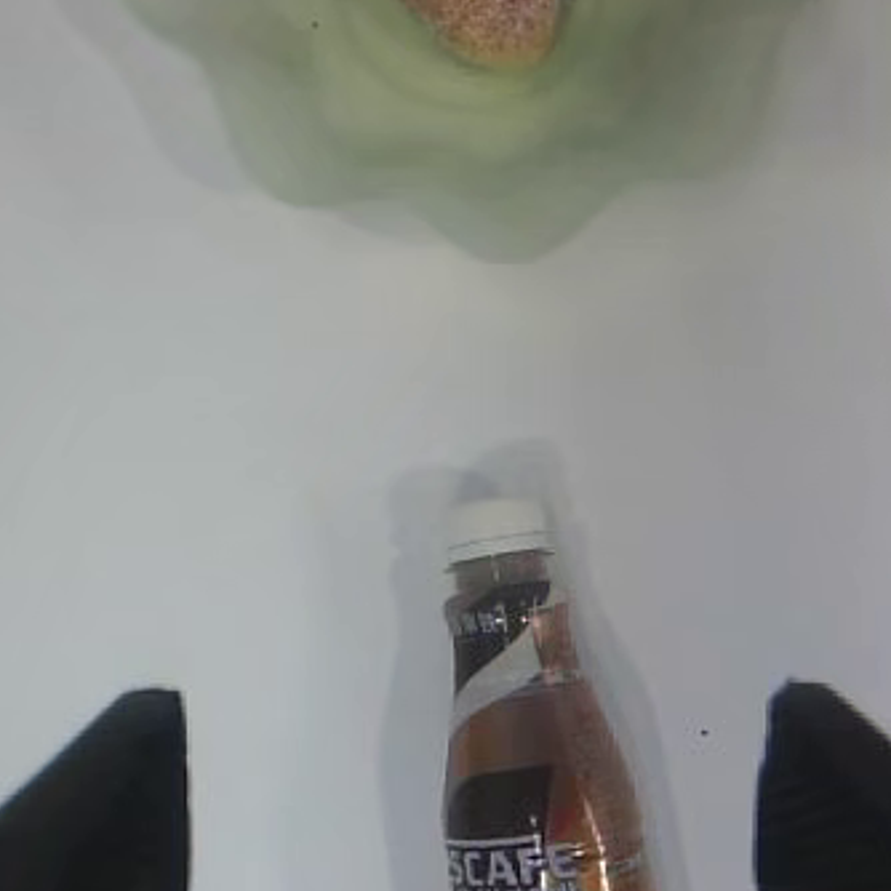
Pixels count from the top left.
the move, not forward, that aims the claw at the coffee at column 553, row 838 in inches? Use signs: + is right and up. +1.0, -6.3
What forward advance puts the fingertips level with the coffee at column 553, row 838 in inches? 7.7
